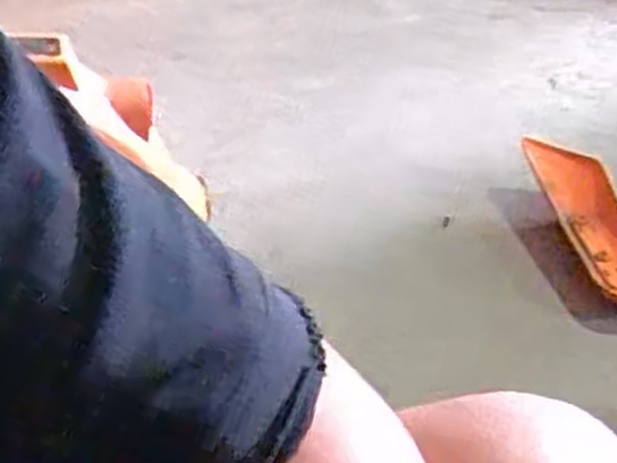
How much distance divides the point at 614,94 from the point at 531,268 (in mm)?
522

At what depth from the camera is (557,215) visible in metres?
1.189

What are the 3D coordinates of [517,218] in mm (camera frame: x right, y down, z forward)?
(298, -19, 1229)

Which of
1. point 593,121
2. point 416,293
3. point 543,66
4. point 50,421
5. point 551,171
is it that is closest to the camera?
point 50,421

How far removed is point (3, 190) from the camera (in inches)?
7.42

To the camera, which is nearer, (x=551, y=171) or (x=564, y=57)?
(x=551, y=171)

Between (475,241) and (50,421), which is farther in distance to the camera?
(475,241)

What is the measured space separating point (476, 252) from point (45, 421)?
99.2 cm

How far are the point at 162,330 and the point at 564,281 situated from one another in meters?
0.994

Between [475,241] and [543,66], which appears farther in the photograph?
[543,66]

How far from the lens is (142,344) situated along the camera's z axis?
20.0 cm

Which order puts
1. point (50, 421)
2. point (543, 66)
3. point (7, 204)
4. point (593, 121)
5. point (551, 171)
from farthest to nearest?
point (543, 66) → point (593, 121) → point (551, 171) → point (50, 421) → point (7, 204)

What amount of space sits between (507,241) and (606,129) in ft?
1.319

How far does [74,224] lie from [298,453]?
78mm

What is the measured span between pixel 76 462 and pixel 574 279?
988 millimetres

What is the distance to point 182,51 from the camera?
2.104 metres

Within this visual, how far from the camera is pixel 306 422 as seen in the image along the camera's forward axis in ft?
0.710

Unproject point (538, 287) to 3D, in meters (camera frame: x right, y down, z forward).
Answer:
(0.288, 0.071, 1.085)

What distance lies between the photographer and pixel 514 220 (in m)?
1.230

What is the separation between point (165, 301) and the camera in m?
0.205

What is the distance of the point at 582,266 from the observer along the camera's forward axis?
1.131m

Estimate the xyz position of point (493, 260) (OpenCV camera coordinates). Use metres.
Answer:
(0.247, 0.039, 1.150)

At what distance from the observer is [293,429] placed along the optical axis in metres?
0.213
